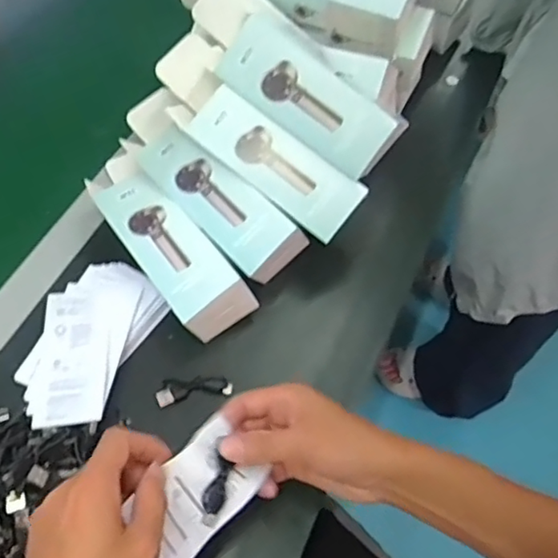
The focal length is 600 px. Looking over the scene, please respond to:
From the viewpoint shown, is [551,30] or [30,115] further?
[30,115]

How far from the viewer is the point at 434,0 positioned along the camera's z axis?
68.5cm

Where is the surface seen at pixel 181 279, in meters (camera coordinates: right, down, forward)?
(-0.082, 0.000, 0.500)

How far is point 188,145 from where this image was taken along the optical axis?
551 mm

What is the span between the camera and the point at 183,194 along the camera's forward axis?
1.770 feet

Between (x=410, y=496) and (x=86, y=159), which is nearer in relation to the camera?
(x=410, y=496)

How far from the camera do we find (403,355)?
52.92 inches

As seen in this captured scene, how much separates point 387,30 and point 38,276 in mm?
397

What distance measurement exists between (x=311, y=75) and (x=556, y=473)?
1.32 m

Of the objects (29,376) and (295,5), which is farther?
(295,5)

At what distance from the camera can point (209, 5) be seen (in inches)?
22.72

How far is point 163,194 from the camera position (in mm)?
544

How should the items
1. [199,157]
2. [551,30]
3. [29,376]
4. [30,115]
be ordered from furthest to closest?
[30,115]
[551,30]
[199,157]
[29,376]

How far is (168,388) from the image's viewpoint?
1.662 ft

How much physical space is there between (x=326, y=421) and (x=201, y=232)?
0.21 meters

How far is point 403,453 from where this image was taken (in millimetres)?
392

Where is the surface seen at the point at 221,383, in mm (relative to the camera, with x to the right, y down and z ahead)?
(-50, 91, 519)

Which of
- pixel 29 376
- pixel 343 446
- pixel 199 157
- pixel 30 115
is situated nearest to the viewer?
pixel 343 446

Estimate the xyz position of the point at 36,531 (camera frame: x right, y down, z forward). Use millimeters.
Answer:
(-131, 136, 321)

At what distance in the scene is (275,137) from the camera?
0.53m

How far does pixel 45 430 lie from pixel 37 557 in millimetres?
166

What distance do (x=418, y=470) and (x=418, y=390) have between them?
939 mm

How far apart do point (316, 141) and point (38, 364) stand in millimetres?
303
